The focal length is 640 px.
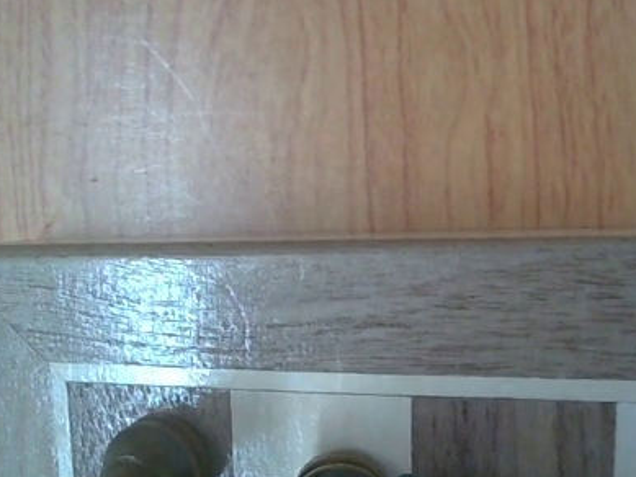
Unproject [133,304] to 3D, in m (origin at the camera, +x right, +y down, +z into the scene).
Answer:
(-0.031, 0.011, 0.106)

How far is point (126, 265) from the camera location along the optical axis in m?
0.106

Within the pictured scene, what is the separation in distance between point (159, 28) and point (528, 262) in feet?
0.277

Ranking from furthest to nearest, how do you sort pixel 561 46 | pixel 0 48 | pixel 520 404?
pixel 0 48 > pixel 561 46 > pixel 520 404

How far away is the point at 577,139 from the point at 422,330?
0.047m

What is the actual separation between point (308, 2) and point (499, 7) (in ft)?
0.114

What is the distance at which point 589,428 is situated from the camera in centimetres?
9.1

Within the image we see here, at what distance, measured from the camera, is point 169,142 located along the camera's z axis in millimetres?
130

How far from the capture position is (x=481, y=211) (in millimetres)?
118

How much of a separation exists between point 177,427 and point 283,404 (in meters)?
0.018

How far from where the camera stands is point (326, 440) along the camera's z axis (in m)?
0.100

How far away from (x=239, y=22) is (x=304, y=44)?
0.045 ft

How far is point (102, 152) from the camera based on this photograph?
0.436 ft

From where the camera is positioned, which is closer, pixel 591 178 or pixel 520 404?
pixel 520 404

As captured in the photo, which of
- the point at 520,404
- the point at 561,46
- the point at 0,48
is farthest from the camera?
the point at 0,48

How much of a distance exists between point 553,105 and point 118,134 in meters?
0.084

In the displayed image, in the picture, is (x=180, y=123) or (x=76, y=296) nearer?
(x=76, y=296)

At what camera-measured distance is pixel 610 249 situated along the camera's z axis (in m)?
0.090

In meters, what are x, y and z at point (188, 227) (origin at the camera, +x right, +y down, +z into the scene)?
(-0.026, -0.002, 0.130)

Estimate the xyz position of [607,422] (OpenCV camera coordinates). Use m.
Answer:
(0.042, 0.027, 0.091)

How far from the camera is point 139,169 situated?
0.131 meters

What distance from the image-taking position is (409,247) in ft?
0.317
